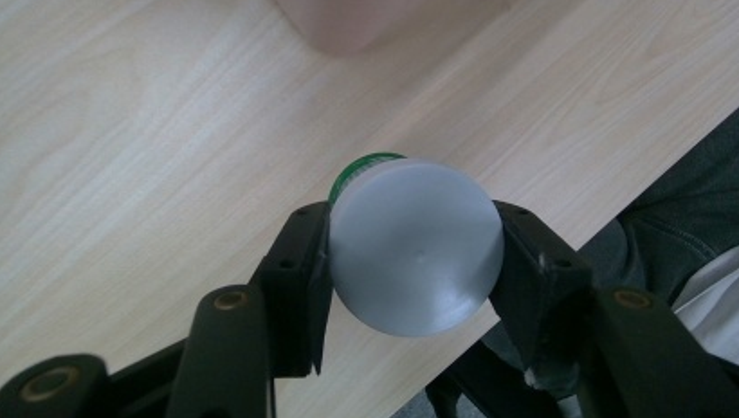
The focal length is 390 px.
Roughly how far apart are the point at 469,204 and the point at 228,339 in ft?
0.182

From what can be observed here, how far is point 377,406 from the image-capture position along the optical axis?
25.4 cm

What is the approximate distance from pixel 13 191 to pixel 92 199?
34 millimetres

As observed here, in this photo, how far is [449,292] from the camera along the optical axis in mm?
88

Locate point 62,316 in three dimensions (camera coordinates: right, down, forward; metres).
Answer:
(-0.160, 0.056, 0.203)

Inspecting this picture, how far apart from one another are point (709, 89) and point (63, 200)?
0.383 metres

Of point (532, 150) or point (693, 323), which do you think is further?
point (693, 323)

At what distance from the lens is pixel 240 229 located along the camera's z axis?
8.34 inches

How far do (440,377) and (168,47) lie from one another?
1.494 ft

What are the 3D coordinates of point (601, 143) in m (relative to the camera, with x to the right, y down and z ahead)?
(0.146, -0.041, 0.244)

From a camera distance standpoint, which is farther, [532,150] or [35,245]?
[532,150]

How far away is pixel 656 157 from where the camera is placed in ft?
0.831

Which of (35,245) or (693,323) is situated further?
(693,323)

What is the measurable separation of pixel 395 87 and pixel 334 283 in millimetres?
150

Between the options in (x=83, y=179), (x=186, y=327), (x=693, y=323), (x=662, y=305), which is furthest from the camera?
(x=693, y=323)

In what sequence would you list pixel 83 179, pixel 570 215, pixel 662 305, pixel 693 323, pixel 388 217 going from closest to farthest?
pixel 662 305
pixel 388 217
pixel 83 179
pixel 570 215
pixel 693 323

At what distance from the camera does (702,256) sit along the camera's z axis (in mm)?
352

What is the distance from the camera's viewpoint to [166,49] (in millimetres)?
188

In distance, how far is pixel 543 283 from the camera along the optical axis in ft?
0.236

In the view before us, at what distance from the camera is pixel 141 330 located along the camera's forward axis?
21.2 centimetres

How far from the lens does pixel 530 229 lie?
0.281 feet

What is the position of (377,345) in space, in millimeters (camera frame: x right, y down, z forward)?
(5, 85, 244)

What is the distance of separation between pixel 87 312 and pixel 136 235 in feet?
0.163
